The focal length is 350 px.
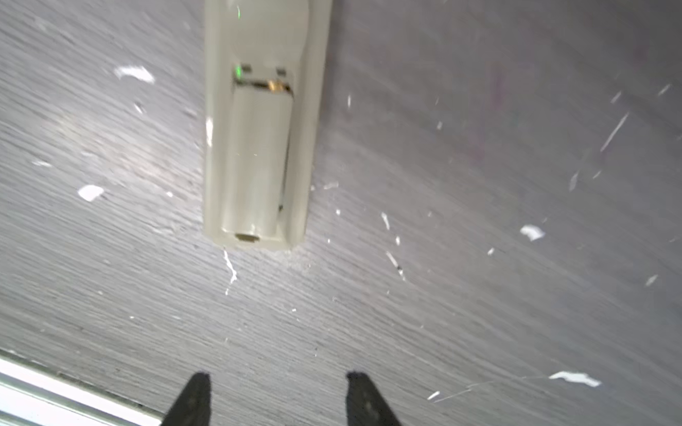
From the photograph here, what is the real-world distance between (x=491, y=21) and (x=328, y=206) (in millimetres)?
105

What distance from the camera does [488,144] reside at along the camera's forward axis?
0.181m

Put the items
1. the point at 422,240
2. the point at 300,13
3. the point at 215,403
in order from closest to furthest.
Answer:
the point at 300,13 → the point at 422,240 → the point at 215,403

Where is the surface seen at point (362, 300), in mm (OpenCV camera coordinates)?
(10, 46, 205)

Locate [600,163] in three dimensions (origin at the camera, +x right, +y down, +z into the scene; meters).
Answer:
(0.126, -0.024, 0.196)

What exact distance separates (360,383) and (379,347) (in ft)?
0.443

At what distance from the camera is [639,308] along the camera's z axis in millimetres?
239

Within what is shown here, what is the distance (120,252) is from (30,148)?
0.207 feet

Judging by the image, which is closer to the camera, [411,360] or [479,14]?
[479,14]

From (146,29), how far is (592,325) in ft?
0.940

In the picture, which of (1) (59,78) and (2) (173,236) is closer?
(1) (59,78)

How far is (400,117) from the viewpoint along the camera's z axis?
0.551 feet

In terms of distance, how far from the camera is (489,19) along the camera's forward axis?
0.519 feet

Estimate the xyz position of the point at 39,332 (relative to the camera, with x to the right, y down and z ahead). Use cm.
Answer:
(-17.4, 6.5, 17.8)

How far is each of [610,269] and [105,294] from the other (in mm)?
282

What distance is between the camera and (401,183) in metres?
0.181

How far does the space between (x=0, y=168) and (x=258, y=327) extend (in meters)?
0.153

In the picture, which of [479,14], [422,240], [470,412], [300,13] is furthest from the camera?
[470,412]

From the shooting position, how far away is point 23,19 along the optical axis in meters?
0.121

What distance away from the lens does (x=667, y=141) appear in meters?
0.197

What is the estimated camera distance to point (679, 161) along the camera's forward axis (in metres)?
0.203

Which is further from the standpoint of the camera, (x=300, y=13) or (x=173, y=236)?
(x=173, y=236)

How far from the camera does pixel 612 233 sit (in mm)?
215
